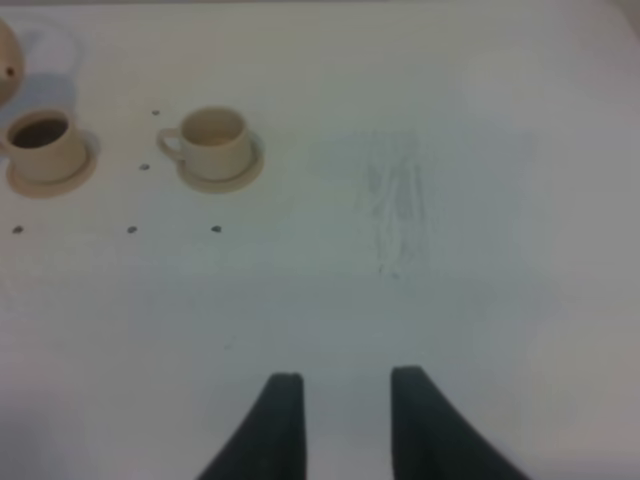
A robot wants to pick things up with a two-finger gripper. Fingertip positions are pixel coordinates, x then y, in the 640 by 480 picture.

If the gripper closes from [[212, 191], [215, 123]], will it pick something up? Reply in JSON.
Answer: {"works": true}

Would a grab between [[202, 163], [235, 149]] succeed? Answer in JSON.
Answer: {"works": false, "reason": "too_narrow"}

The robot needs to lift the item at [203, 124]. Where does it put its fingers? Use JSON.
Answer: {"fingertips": [[176, 169], [255, 137]]}

